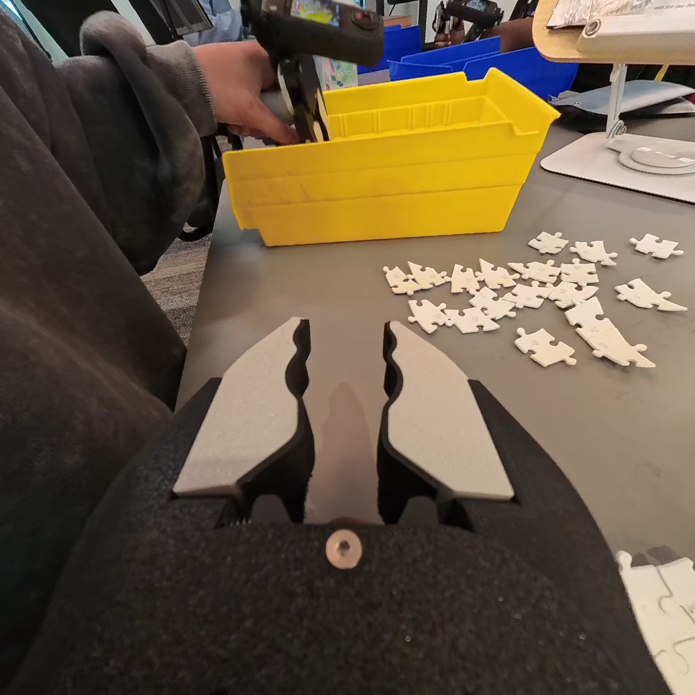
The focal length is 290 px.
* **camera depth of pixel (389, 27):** 107.9 centimeters.
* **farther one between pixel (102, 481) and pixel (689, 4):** Pixel (689, 4).
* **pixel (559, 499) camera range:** 6.1 centimeters.
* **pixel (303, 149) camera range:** 25.2 centimeters.
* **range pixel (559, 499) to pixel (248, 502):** 6.6 centimeters.
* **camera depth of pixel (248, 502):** 6.3 centimeters.
